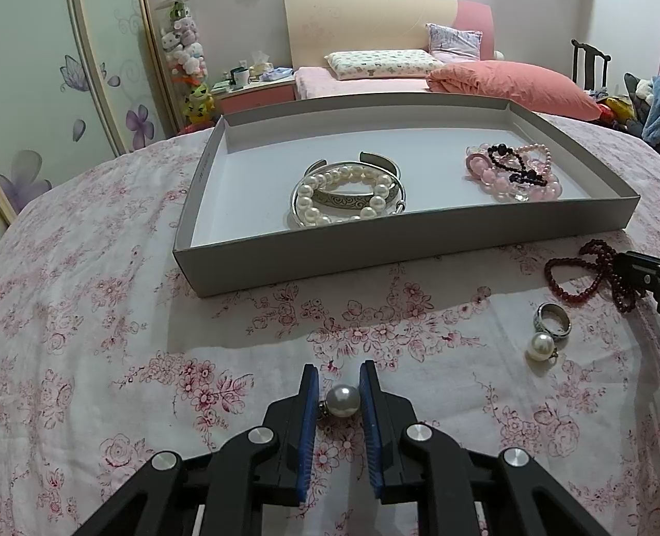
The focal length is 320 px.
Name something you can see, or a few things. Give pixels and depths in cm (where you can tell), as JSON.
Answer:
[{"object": "grey tray", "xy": [391, 236], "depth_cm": 15.1}, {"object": "pearl bracelet", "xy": [345, 194]}, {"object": "flowered desk", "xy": [81, 372], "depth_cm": 13.2}]

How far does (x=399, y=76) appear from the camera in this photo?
1.545 m

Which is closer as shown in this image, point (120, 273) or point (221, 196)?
point (120, 273)

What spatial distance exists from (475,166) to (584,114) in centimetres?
137.6

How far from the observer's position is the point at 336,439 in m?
0.108

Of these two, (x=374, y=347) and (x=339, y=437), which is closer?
(x=339, y=437)

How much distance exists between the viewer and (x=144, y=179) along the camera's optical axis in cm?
28.2

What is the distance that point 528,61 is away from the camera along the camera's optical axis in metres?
1.869

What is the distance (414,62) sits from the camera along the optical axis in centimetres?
150.9

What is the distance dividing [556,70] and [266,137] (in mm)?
3122

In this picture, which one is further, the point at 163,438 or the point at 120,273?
the point at 120,273

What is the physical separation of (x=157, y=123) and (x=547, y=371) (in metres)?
2.178

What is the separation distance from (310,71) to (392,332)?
6.723ft

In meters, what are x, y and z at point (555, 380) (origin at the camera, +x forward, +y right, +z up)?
(0.112, 0.103, -0.049)

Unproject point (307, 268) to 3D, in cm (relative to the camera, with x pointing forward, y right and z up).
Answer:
(15.8, -1.1, 0.0)

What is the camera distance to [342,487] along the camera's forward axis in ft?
0.311

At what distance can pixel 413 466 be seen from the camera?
62mm

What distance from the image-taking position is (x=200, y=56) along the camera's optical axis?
5.125ft
